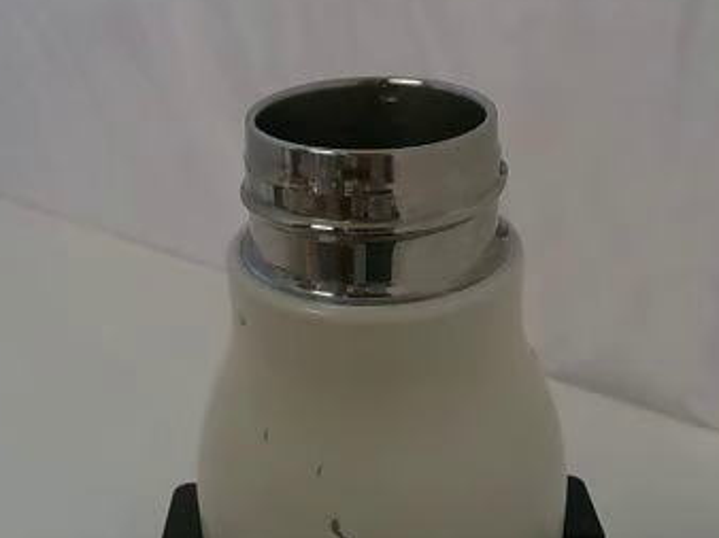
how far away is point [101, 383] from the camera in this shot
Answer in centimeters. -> About 48.8 cm.
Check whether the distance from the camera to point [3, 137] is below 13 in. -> No.
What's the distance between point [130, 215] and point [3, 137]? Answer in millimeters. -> About 148 mm, straight-line.
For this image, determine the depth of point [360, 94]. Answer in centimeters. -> Maybe 14.7 cm.
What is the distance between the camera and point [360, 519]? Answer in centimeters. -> Approximately 13.4 cm.
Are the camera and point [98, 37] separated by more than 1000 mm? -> No.
